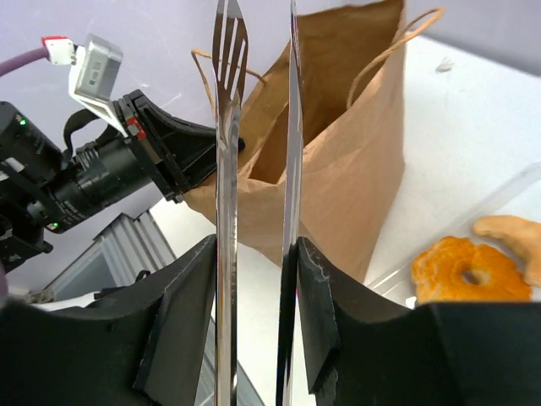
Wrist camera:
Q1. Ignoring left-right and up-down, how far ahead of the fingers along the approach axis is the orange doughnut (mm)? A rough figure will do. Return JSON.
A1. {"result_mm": 127}

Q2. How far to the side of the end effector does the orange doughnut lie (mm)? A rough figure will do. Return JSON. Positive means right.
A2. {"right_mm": 249}

